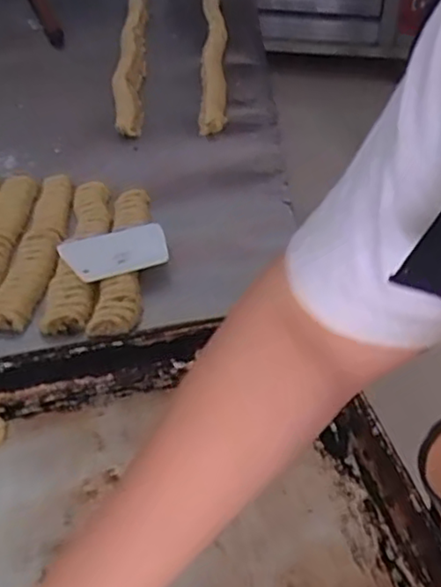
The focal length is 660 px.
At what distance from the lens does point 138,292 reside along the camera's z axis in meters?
0.801

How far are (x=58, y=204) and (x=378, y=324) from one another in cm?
70.7

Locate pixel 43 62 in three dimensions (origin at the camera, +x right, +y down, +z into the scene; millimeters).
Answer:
(-351, -462, 1329)

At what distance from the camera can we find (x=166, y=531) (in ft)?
1.171

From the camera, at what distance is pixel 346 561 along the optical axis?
0.504m

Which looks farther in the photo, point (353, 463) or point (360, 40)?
point (360, 40)

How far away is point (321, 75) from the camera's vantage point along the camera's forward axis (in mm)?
2630

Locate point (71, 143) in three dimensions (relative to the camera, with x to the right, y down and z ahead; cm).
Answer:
(-24.7, -25.1, 112.2)

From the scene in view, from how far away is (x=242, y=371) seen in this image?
36.5cm

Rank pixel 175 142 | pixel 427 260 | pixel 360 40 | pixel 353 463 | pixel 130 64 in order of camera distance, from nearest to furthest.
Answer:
pixel 427 260
pixel 353 463
pixel 175 142
pixel 130 64
pixel 360 40

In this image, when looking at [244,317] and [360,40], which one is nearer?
[244,317]

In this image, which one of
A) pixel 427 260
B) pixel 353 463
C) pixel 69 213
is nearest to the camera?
pixel 427 260

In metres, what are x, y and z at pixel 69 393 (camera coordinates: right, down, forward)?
(-0.134, 0.089, 0.617)

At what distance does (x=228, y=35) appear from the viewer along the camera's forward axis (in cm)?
136.7

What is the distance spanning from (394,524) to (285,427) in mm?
195

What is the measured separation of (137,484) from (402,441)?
0.222 meters

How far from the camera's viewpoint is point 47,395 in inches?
24.10

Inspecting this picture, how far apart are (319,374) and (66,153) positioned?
2.715 feet

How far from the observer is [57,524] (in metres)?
0.528

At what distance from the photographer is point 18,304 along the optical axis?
2.607ft

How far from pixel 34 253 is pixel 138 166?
259mm

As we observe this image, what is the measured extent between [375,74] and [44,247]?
2127mm

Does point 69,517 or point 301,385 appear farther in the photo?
point 69,517
